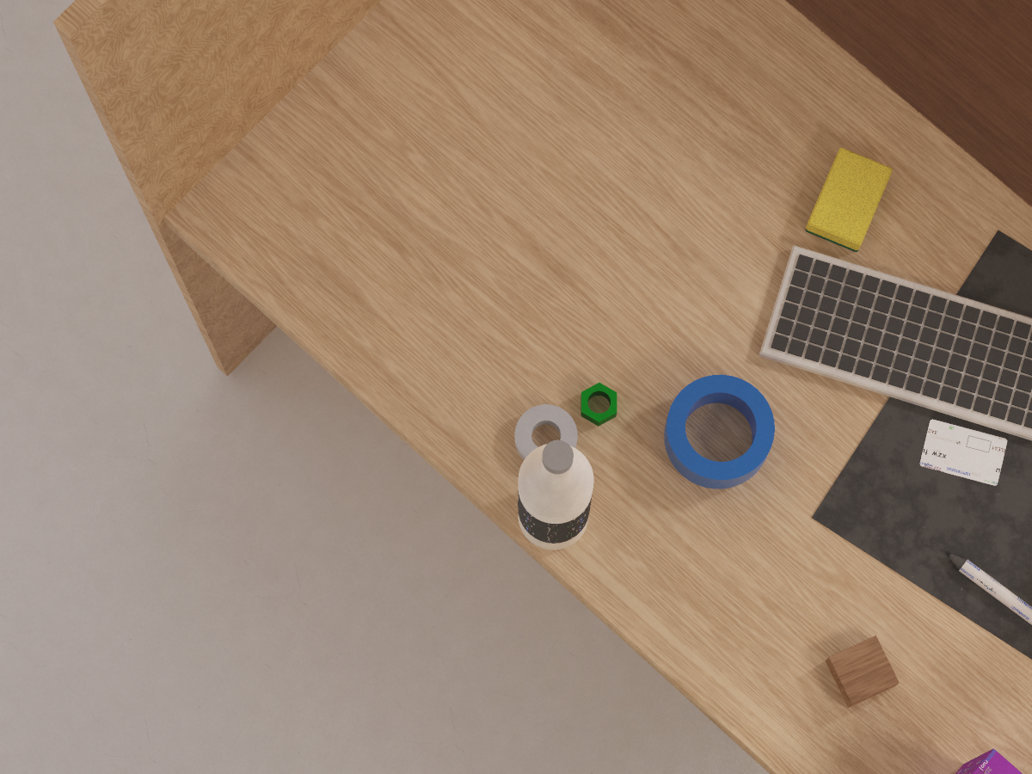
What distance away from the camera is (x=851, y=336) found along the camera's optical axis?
2659 mm

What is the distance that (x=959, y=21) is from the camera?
10.182 feet

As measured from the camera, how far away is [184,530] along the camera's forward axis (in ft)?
10.909

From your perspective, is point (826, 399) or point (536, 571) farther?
point (536, 571)

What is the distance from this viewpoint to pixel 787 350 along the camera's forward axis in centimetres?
265.9

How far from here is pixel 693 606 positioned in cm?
260.7

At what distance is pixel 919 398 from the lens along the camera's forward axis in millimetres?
2646

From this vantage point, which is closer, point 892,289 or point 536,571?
point 892,289

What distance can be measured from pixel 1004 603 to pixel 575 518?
483 mm

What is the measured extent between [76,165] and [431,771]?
989 mm

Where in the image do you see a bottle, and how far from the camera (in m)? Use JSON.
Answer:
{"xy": [555, 495], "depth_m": 2.412}

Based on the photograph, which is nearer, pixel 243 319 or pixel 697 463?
pixel 697 463

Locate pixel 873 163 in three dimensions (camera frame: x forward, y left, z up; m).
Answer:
(2.696, -0.394, 0.246)

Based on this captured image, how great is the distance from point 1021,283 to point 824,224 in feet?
0.749

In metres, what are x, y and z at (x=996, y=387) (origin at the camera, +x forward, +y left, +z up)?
(2.649, -0.521, 0.000)

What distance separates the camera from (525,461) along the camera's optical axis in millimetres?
2448

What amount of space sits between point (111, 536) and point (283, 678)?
0.307 m

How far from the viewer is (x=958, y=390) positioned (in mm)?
2648

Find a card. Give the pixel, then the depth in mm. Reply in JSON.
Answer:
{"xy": [963, 452], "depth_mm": 2645}
